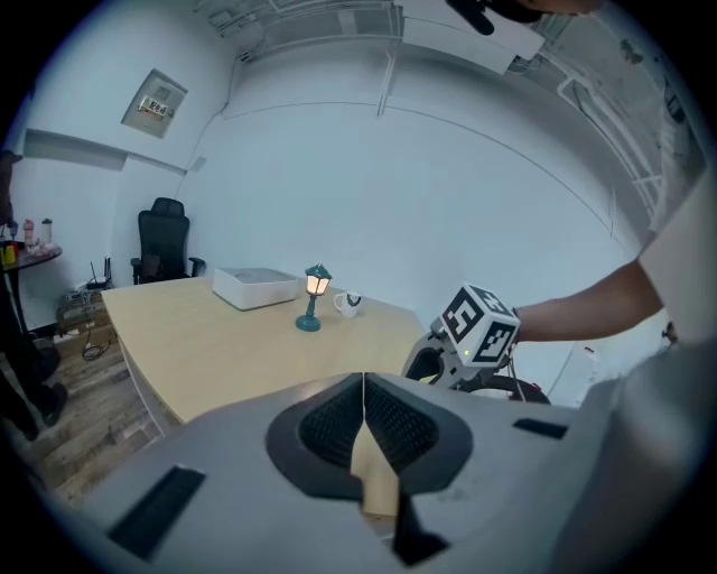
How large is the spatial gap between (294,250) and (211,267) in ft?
2.998

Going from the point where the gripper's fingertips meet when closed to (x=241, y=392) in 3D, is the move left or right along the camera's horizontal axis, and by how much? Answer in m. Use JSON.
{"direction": "left", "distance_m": 0.194}

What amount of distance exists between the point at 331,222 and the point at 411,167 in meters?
0.650

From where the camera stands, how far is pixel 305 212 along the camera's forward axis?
1071 millimetres

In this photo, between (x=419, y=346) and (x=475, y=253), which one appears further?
(x=475, y=253)

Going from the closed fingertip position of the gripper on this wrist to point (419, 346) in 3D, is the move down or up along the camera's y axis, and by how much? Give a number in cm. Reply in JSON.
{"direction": "down", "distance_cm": 4.9}

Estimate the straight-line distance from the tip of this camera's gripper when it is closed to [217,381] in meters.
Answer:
0.275

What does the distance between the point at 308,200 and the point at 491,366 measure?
1.246 m

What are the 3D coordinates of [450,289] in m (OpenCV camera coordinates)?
(0.581, 0.014, 1.010)

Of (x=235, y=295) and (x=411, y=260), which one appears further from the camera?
(x=411, y=260)

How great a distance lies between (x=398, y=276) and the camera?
3.429 ft

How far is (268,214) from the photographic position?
1.106 meters

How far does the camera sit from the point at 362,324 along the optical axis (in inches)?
24.62

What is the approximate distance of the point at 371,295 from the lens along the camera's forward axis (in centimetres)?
108.3

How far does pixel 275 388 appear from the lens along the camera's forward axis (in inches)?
9.49

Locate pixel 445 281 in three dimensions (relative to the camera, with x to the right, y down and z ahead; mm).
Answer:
(540, -36, 1009)

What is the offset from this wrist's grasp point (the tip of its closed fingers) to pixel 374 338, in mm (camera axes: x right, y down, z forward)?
(38, 113, 431)

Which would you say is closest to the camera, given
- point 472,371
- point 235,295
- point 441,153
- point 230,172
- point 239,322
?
point 472,371

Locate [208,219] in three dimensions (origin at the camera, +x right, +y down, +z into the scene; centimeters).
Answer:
(-140.0, -63.3, 118.1)

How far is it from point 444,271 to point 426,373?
0.881 m

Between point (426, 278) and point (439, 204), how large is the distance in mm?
487

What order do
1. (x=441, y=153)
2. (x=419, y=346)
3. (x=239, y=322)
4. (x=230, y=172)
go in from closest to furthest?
1. (x=419, y=346)
2. (x=239, y=322)
3. (x=441, y=153)
4. (x=230, y=172)

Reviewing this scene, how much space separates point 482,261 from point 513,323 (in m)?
1.042

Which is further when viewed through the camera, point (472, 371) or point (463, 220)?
point (463, 220)

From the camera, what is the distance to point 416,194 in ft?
3.172

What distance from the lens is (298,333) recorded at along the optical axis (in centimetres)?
43.8

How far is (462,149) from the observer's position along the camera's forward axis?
0.876 meters
